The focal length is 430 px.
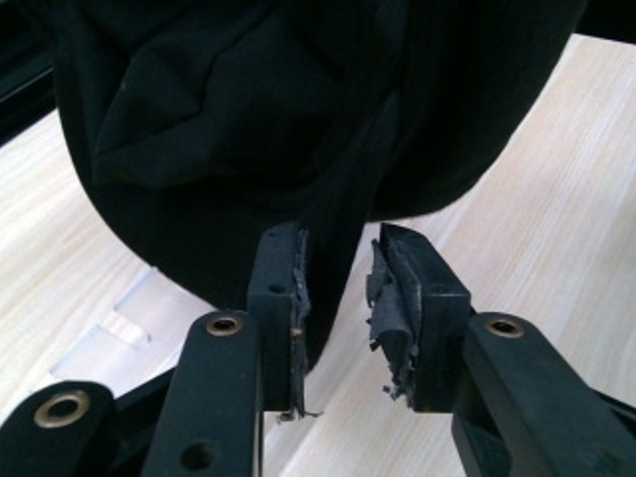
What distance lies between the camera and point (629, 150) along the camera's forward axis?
1.059 feet

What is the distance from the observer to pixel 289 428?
0.239 m

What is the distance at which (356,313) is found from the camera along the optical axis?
0.274 m

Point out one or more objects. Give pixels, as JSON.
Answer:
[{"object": "clear strip", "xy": [126, 318]}, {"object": "cloth", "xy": [261, 120]}]

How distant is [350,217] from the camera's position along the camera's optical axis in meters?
0.095

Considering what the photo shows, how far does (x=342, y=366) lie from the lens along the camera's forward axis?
25.6 cm

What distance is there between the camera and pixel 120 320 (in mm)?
286

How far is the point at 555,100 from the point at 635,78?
0.228 feet

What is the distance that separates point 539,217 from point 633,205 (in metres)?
0.061

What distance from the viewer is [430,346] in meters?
0.077

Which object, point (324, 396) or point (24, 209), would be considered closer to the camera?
point (324, 396)

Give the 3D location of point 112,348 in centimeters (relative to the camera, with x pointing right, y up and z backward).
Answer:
(-13.3, -7.2, -27.4)

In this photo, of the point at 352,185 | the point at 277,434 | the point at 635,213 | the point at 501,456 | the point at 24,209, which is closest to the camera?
the point at 501,456

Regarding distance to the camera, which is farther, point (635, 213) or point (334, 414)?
point (635, 213)

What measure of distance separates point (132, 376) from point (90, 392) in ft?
0.746

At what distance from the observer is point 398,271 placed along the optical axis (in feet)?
0.302

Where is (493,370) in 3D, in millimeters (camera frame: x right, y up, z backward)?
(25, -19, -62)
